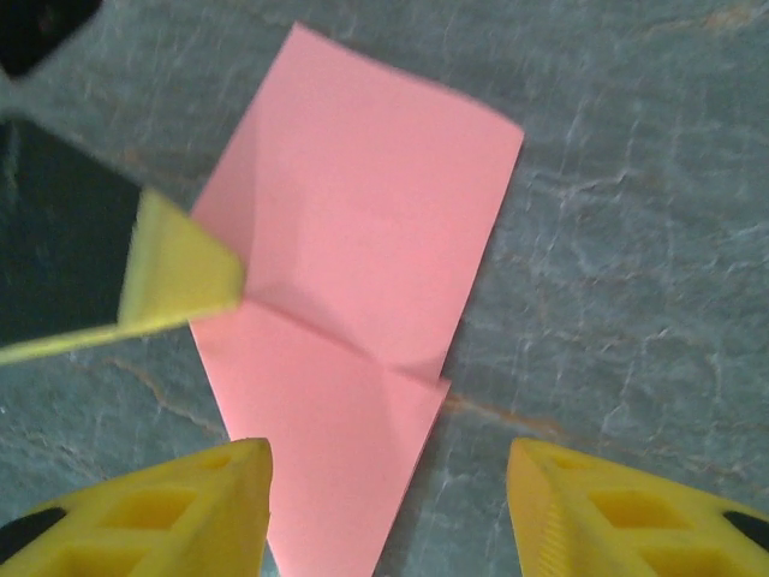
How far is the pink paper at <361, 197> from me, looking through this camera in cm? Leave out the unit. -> 19.1
